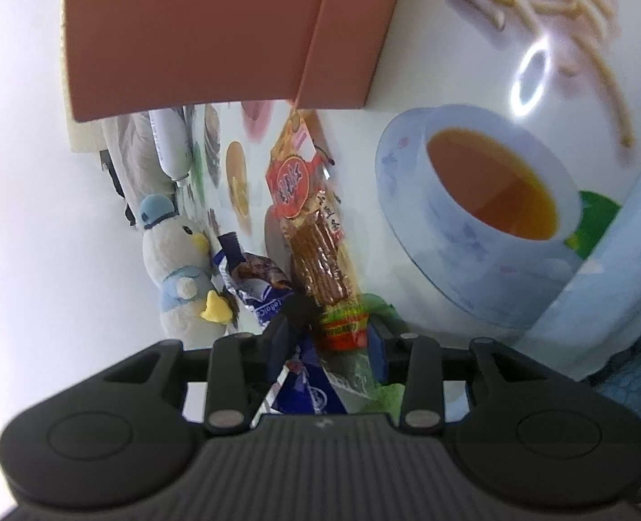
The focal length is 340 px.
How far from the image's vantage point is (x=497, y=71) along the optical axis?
85 mm

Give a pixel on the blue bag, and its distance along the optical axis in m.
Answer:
[257, 297], 0.235 m

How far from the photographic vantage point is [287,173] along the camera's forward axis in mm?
231

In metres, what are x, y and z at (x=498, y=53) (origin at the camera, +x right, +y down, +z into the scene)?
(0.058, -0.066, 0.082)

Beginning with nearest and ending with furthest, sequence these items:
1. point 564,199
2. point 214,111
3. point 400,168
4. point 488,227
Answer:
point 564,199 < point 488,227 < point 400,168 < point 214,111

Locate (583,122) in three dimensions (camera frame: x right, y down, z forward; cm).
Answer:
(7.4, -3.8, 6.6)

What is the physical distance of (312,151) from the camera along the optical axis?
0.196 meters

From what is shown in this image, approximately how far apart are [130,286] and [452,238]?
1.943m

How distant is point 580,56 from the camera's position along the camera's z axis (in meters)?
0.059

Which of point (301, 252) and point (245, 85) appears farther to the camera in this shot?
point (301, 252)

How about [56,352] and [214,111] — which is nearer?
[214,111]

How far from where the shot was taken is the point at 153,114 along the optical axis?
0.466 meters

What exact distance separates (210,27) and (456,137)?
0.096 metres

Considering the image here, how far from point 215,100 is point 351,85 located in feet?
0.201

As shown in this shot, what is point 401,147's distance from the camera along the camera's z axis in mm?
134

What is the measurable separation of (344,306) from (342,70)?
126 millimetres

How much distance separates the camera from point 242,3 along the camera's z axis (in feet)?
0.286

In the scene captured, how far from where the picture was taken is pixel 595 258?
7.4 cm
